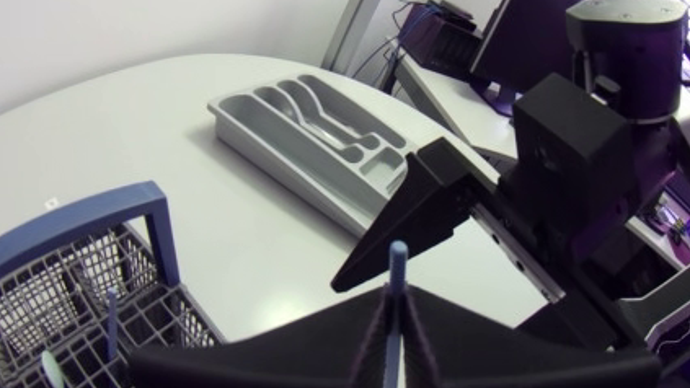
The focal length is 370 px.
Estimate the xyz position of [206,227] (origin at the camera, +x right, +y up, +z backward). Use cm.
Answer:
(-17.3, -4.0, -43.5)

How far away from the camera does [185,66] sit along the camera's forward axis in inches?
27.76

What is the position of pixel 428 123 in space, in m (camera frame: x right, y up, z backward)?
(0.211, 0.184, -0.922)

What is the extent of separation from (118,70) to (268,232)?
1.601ft

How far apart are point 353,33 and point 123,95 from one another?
590 millimetres

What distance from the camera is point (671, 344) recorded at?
3.529 feet

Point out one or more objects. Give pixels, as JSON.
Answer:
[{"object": "blue utensil", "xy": [395, 335]}, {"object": "drawer tray", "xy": [305, 121]}]

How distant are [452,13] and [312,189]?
1062 millimetres

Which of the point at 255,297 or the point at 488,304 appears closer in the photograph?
the point at 255,297

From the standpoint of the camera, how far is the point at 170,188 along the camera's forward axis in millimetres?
459

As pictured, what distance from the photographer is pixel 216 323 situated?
0.349 metres

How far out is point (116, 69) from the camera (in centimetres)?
62.8

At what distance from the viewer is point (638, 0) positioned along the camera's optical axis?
121 millimetres

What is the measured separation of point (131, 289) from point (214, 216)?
23.1 cm

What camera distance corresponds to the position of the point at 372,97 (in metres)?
0.914

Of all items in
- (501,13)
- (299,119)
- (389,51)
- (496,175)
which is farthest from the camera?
(389,51)

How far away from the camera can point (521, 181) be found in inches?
6.03

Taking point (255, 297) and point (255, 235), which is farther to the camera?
point (255, 235)
